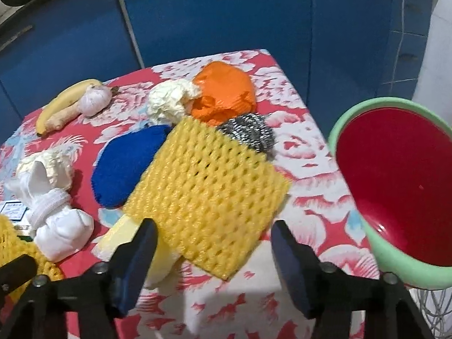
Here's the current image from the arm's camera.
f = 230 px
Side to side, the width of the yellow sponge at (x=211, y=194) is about 8.3 centimetres.
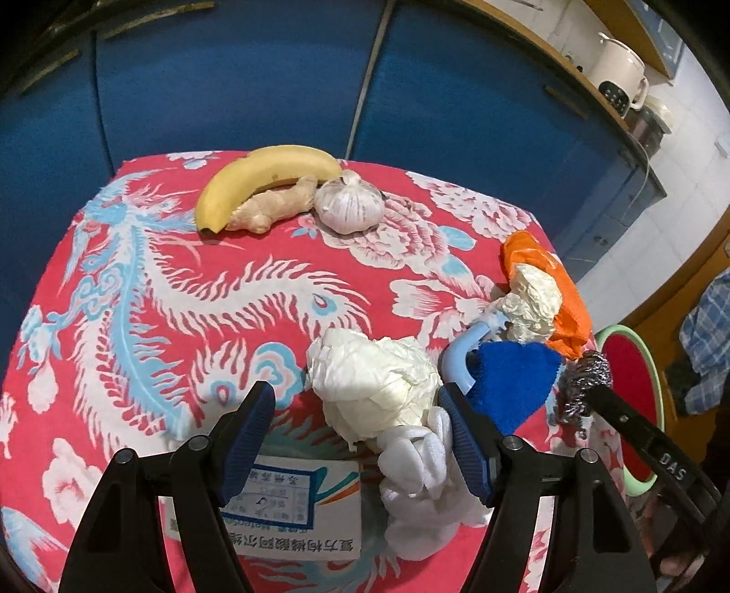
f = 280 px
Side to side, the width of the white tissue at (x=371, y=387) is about 5.0 centimetres.
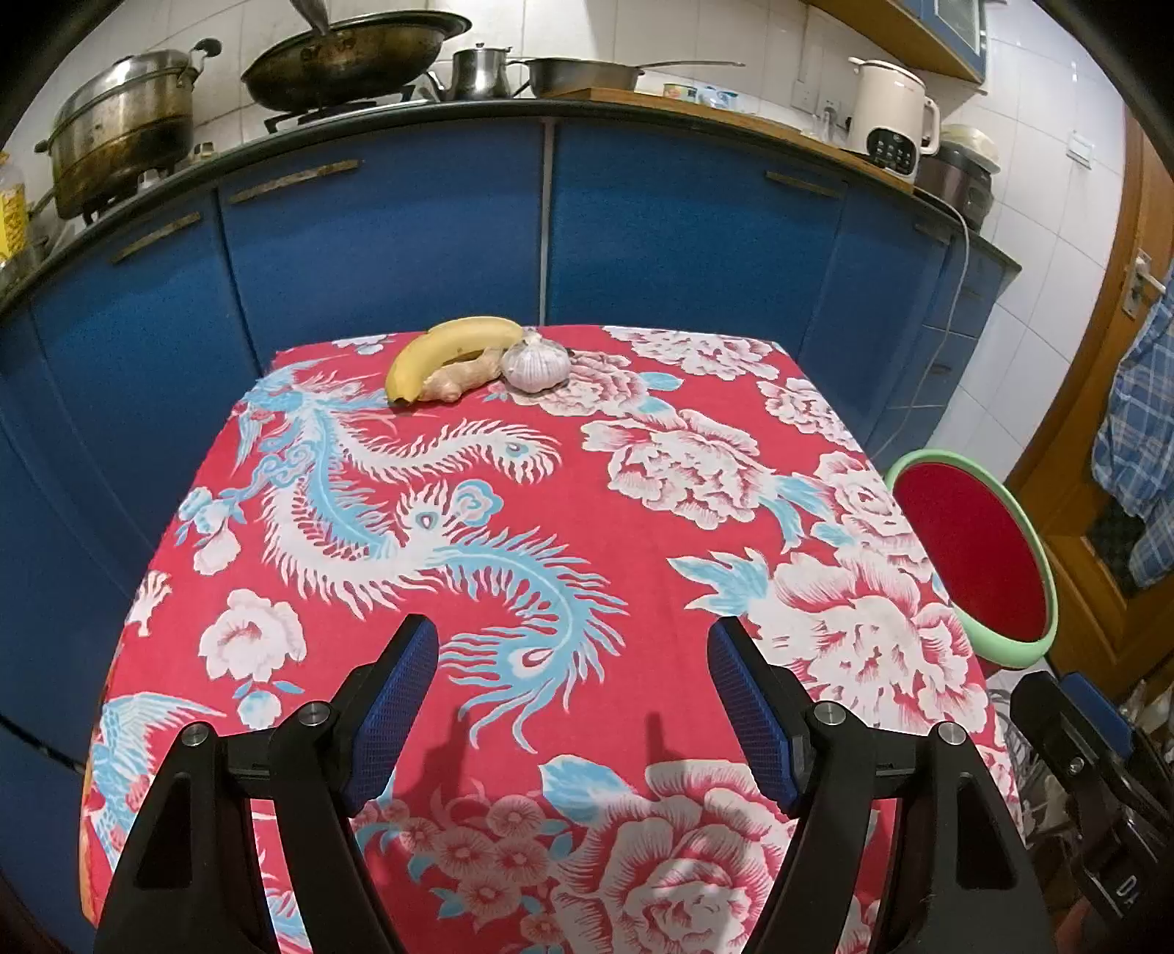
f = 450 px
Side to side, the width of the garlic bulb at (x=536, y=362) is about 5.0 centimetres.
